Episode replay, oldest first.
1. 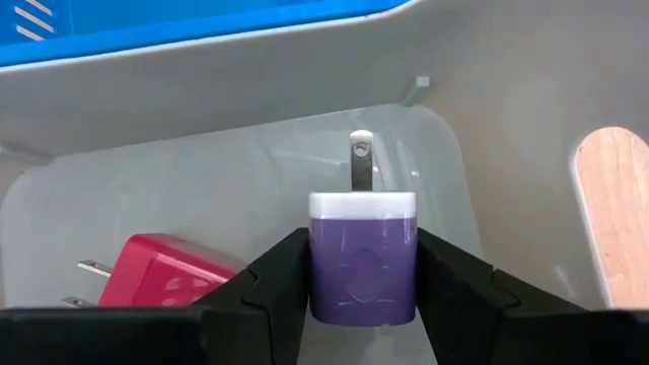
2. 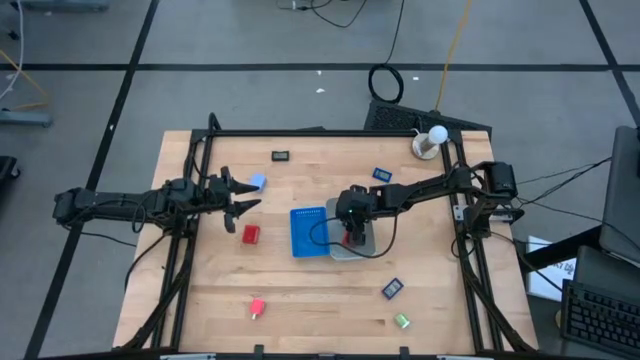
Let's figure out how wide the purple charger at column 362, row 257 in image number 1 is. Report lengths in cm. Close to 2.7 centimeters.
